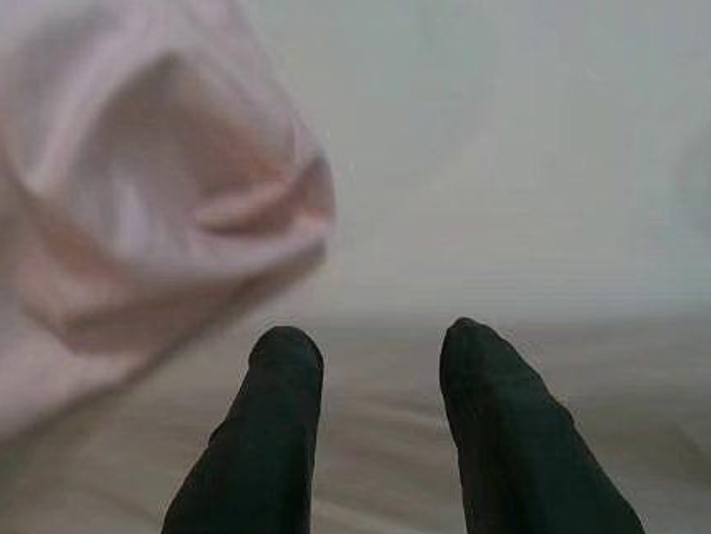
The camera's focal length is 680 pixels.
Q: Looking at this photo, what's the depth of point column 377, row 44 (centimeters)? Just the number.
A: 33.9
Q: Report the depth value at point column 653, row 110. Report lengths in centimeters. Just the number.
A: 29.3
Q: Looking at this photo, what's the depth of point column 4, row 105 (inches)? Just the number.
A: 7.1
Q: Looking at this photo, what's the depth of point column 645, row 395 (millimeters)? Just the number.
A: 262
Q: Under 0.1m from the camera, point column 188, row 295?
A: No
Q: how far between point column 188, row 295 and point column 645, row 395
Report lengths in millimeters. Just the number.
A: 174
